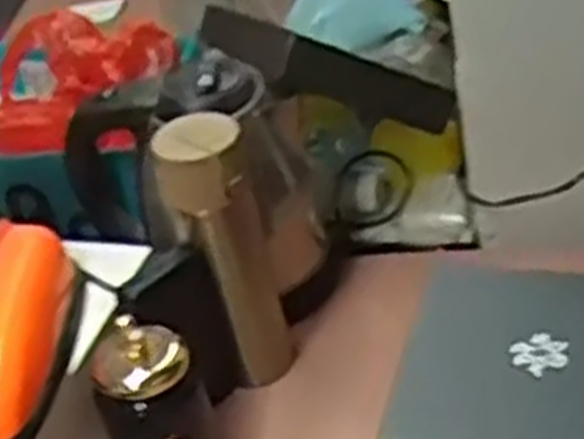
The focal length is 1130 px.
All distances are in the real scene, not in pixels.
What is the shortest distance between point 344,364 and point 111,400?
8.54 inches

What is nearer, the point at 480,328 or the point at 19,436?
the point at 480,328

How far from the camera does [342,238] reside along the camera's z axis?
1071 mm

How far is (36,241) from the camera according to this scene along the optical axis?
90.0cm

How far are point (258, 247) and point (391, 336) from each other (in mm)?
141

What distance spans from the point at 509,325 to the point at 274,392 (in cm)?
31.1

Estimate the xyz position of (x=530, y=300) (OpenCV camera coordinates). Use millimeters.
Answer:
(145, 49, 678)

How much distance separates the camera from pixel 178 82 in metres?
0.92

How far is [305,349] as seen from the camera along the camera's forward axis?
96.1cm

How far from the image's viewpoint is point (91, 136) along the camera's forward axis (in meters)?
0.97

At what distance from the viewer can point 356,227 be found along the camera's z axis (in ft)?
3.53

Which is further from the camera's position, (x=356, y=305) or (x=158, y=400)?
(x=356, y=305)

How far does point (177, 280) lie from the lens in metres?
0.87

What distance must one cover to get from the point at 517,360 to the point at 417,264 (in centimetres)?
37.0

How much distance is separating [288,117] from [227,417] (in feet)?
0.83

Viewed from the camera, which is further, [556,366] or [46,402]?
[46,402]

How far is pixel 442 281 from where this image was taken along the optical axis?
0.70m

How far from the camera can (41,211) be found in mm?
1084

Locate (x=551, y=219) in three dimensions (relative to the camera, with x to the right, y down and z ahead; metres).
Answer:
(0.238, -0.001, 1.020)

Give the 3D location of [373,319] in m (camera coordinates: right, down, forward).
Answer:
(0.070, 0.086, 0.966)

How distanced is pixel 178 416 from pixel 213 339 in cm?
9.9

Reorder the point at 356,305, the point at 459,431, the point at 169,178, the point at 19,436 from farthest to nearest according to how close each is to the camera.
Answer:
the point at 356,305 > the point at 169,178 > the point at 19,436 > the point at 459,431

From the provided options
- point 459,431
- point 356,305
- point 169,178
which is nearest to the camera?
point 459,431
